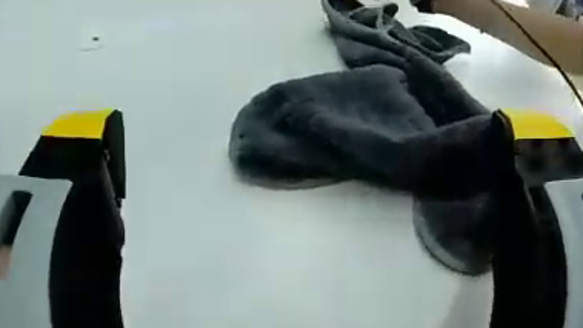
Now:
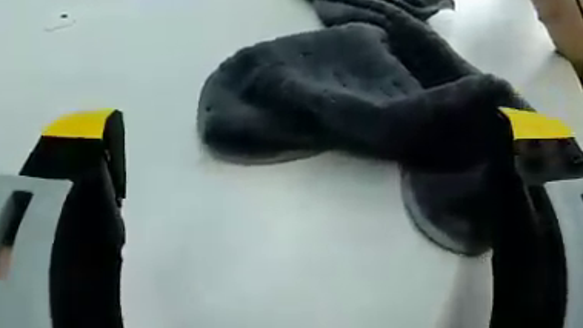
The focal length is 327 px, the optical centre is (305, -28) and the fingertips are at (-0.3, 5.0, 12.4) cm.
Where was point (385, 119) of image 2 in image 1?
[401, 153]
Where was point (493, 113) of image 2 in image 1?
[496, 135]
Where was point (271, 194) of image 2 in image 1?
[295, 216]
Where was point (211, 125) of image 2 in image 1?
[243, 151]
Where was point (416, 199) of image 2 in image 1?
[426, 225]
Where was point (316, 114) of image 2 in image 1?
[340, 147]
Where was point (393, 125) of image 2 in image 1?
[407, 159]
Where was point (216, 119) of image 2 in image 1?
[248, 146]
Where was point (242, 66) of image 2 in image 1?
[274, 101]
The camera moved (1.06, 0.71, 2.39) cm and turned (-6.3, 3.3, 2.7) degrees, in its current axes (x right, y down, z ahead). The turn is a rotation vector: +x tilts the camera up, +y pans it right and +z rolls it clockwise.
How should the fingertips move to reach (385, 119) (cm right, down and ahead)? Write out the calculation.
Same point in image 1: (401, 153)
Lens distortion: too large to triangulate
Depth ~ 17.6 cm
Right of the camera ~ 4.7 cm
Down from the camera ~ 8.7 cm
Offset = (right, down, depth) - fingertips = (4.7, 8.7, 17.6) - (-0.3, 5.0, 12.4) = (5.0, 3.7, 5.2) cm
Would closing now pinch that exact spot? no
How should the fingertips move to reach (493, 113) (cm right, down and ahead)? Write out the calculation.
Same point in image 1: (496, 135)
Lens distortion: too large to triangulate
Depth ~ 16.6 cm
Right of the camera ~ 11.7 cm
Down from the camera ~ 8.8 cm
Offset = (right, down, depth) - fingertips = (11.7, 8.8, 16.6) - (-0.3, 5.0, 12.4) = (12.0, 3.8, 4.2) cm
Would closing now pinch that exact spot? no
